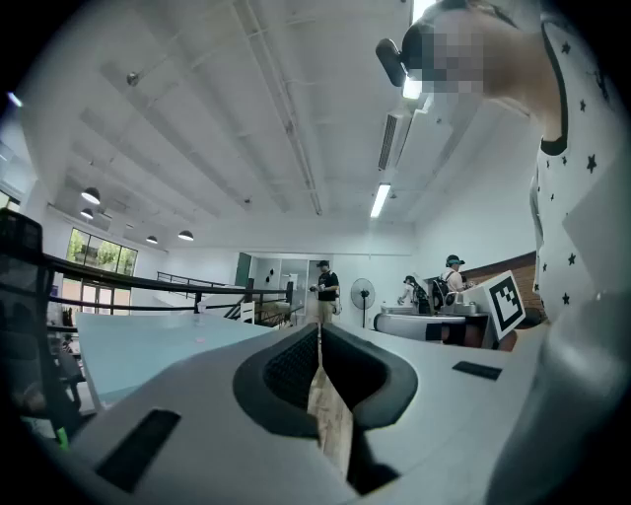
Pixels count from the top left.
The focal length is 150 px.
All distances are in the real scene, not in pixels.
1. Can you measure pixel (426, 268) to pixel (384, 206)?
roughly 197 centimetres
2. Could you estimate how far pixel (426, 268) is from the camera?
Maybe 334 centimetres.
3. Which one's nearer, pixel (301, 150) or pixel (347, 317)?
Pixel (301, 150) is in front.
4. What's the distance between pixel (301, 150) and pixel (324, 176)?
About 98 centimetres apart.
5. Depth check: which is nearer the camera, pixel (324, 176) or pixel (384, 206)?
Pixel (324, 176) is closer.
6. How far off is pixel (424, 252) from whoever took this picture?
Maybe 348 centimetres.
